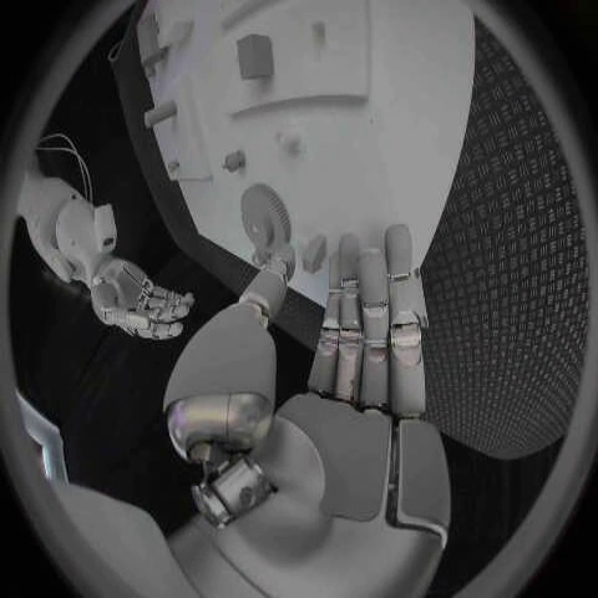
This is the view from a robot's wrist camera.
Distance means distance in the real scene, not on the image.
Can you estimate how far the spot at pixel column 304, row 143 is from the spot at pixel column 324, row 167?
20 mm
How far off is the spot at pixel column 385, row 173 from whoever took this picture?
84 mm
Compared with the spot at pixel column 268, row 166, is the spot at pixel column 415, row 157 closer to the camera? True or false?
True
Along the viewing direction, how far away is the spot at pixel column 248, row 173?
144 mm
What is the Euclidean distance between the spot at pixel column 248, row 173 and the spot at pixel column 385, row 173?
124 mm
Report the depth value at the spot at pixel column 304, row 143.
99 mm
What's the distance to the spot at pixel column 294, row 162 from the camera position?
112 mm
